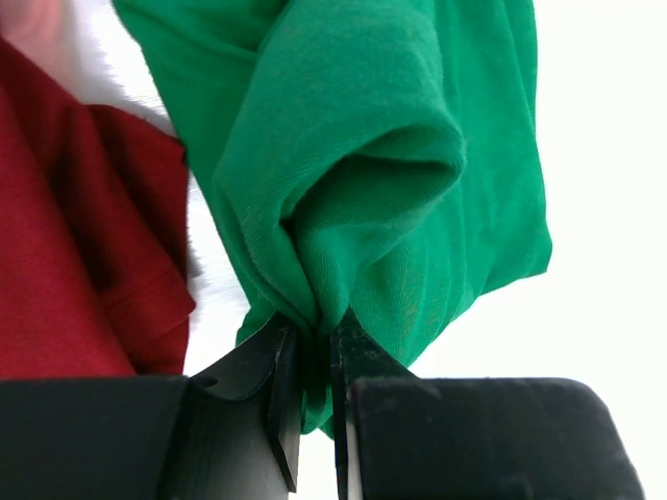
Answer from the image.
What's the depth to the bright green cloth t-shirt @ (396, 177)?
Approx. 11.8 cm
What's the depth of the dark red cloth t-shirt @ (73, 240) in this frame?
Approx. 14.5 cm
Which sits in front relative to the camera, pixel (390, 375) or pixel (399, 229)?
Pixel (390, 375)
